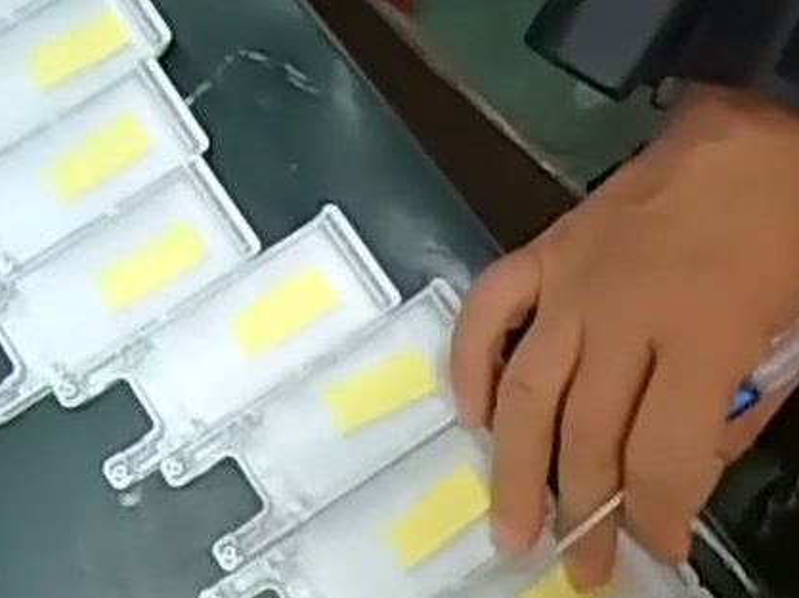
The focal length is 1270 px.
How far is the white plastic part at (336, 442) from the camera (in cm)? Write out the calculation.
Endpoints: (193, 475), (456, 293)
Actual span ~ 9.9 cm
Span in the image = sqrt((456 - 193)**2 + (475 - 293)**2) = 320 px
Distance = focal length * actual span / span in the image = 1270 * 9.9 / 320 = 39.3 cm
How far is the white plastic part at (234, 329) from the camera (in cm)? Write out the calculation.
Endpoints: (103, 469), (380, 265)
Actual span ~ 11.0 cm
Span in the image = sqrt((380 - 103)**2 + (469 - 265)**2) = 344 px
Distance = focal length * actual span / span in the image = 1270 * 11.0 / 344 = 40.6 cm
